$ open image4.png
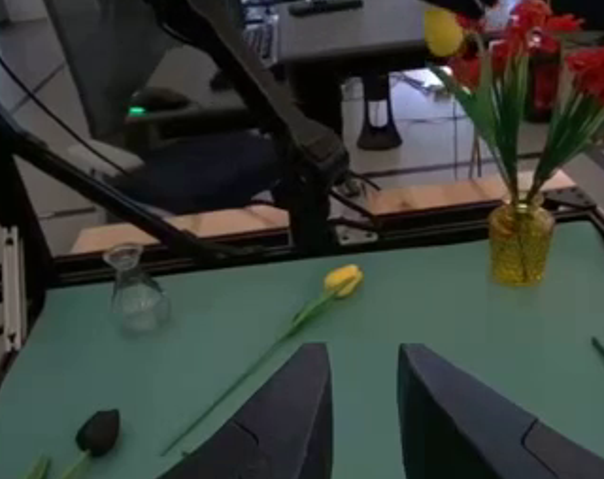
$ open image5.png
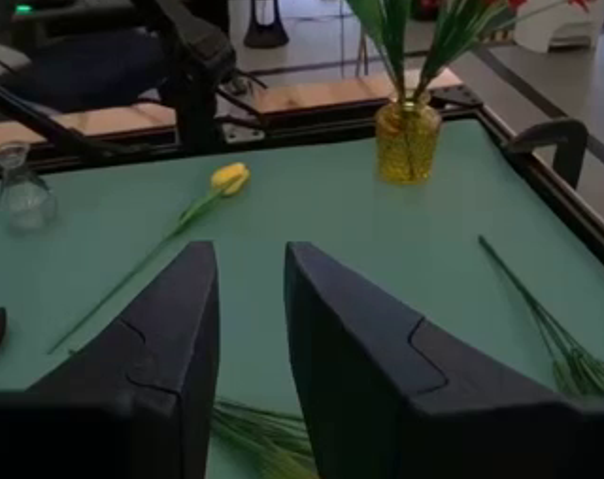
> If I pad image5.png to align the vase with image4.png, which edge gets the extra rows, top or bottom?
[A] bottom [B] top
[B] top
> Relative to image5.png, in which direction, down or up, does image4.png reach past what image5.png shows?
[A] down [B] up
[B] up
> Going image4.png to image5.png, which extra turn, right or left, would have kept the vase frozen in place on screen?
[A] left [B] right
[A] left
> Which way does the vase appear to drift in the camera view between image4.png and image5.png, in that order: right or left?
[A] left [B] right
[A] left
